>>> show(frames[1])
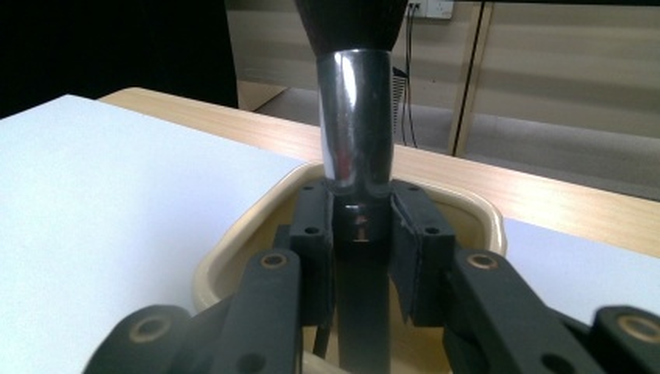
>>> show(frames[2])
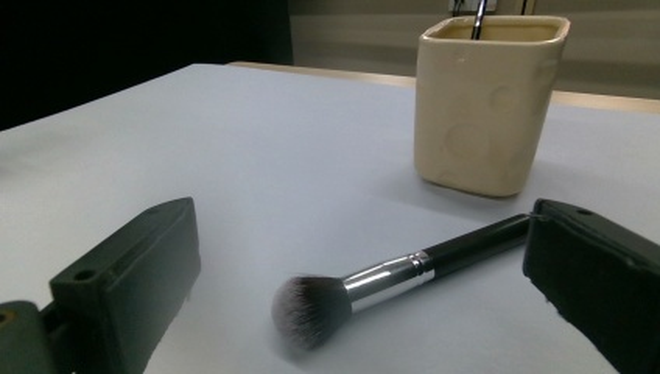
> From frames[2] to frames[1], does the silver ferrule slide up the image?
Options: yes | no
yes
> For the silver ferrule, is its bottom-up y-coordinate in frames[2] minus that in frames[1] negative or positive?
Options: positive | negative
negative
